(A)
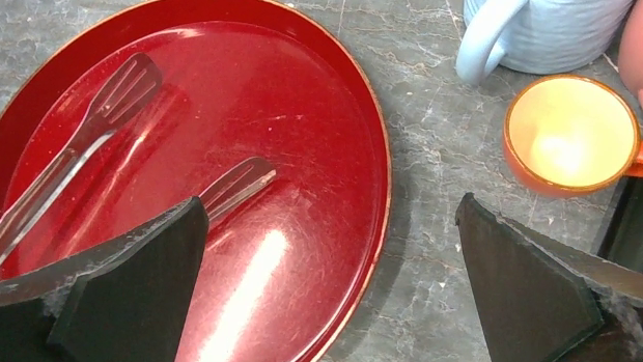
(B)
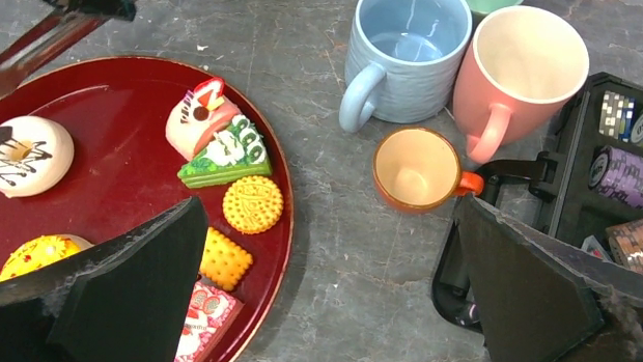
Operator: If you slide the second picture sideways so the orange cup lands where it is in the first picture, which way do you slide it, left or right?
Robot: right
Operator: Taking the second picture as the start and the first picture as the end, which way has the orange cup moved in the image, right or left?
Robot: right
